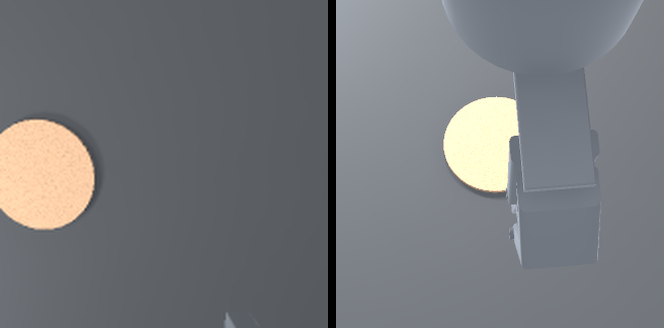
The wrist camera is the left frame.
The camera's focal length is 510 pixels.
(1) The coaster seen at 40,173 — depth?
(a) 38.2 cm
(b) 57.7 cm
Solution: (a)
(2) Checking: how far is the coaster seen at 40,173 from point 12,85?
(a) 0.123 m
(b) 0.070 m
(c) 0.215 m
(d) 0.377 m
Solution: (b)
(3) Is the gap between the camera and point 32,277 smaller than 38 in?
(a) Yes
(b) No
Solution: (a)
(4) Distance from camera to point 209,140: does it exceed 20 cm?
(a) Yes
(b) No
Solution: (a)
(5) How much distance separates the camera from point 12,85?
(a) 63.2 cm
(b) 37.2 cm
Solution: (b)
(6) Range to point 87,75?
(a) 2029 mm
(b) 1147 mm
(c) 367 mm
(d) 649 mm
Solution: (c)
